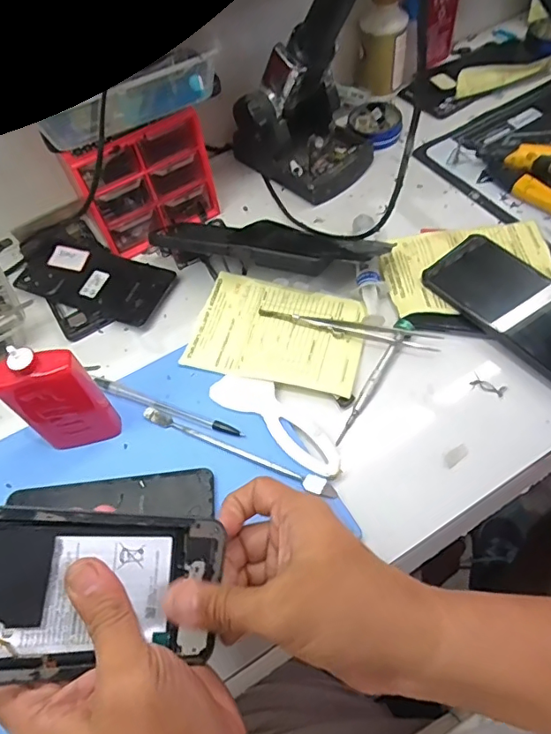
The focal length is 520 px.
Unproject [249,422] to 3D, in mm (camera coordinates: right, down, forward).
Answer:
(-21, 44, 419)

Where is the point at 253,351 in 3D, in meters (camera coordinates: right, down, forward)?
(-0.019, -0.014, 0.456)

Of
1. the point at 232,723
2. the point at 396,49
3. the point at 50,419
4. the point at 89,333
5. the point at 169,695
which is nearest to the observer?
the point at 169,695

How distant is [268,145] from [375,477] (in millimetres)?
363

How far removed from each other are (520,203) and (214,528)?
1.495 feet

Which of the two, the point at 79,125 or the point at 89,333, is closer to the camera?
the point at 79,125

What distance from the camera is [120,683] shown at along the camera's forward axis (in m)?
0.22

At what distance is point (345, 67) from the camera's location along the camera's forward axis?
25.75 inches

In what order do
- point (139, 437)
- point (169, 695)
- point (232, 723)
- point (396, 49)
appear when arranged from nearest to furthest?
point (169, 695), point (232, 723), point (139, 437), point (396, 49)

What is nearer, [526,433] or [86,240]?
[526,433]

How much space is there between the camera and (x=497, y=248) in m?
0.48

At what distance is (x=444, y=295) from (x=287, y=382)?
0.532 ft

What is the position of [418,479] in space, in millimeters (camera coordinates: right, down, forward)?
(106, 84, 388)

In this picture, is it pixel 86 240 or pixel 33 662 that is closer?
pixel 33 662

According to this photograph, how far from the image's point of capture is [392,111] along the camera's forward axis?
0.63 meters

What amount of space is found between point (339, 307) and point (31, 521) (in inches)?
12.41

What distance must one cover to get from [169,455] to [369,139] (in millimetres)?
428

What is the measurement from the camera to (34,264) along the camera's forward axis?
1.764 feet

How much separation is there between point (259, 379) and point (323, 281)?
0.13m

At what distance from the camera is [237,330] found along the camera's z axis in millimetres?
470

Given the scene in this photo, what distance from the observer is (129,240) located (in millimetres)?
553

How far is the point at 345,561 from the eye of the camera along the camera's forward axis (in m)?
0.26

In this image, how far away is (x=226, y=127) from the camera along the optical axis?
63.2 cm
